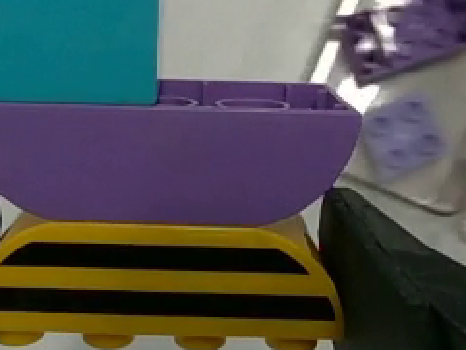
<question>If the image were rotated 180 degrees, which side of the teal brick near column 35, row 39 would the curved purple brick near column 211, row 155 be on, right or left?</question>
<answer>left</answer>
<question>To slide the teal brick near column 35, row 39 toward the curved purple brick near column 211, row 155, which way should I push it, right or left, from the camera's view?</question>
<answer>right</answer>
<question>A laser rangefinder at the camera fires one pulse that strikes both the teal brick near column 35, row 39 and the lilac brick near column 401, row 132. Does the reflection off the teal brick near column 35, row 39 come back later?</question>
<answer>no</answer>
